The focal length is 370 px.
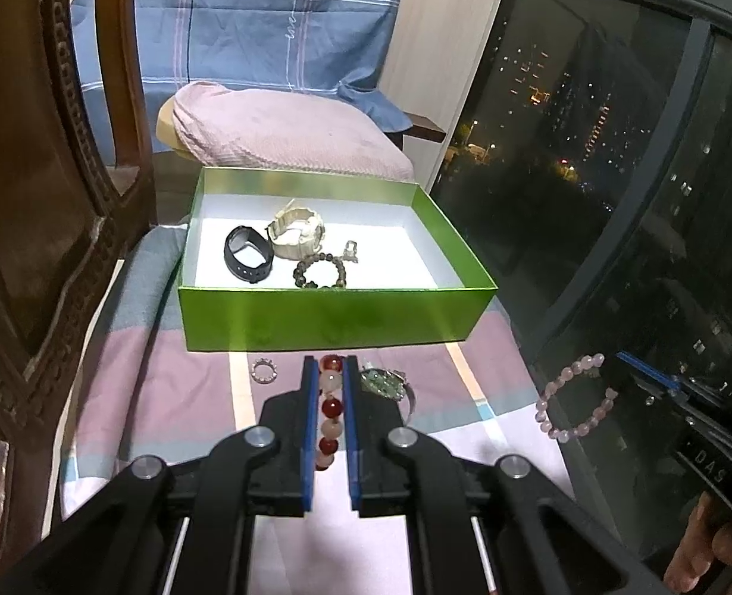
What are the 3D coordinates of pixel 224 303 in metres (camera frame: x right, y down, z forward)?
(-0.100, 0.005, 0.246)

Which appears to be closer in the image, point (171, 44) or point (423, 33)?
point (171, 44)

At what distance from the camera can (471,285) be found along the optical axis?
1.175 feet

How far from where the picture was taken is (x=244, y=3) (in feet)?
2.285

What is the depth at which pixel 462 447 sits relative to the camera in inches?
10.97

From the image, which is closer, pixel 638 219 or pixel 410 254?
pixel 410 254

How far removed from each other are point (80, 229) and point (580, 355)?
37.60 inches

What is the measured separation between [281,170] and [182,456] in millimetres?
314

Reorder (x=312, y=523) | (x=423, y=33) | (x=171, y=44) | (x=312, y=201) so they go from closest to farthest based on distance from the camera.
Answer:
(x=312, y=523)
(x=312, y=201)
(x=171, y=44)
(x=423, y=33)

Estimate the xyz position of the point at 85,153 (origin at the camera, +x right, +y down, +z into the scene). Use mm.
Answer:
(-186, -95, 177)

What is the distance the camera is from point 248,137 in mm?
425

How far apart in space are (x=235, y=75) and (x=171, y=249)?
0.737 metres

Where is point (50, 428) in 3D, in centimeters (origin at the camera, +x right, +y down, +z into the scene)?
(-16.0, 7.3, 12.7)

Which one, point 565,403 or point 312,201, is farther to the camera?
point 565,403

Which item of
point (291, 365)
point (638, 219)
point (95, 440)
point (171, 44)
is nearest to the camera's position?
point (95, 440)

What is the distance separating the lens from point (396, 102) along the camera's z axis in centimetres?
108.1

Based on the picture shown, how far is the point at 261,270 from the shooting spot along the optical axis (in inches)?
13.73

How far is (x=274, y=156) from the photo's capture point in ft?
1.381

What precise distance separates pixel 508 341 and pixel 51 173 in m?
0.433

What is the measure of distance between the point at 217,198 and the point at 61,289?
0.253 metres

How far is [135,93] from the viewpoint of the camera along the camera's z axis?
9.41 inches

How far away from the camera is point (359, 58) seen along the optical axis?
2.951 ft

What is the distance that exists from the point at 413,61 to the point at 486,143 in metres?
0.367
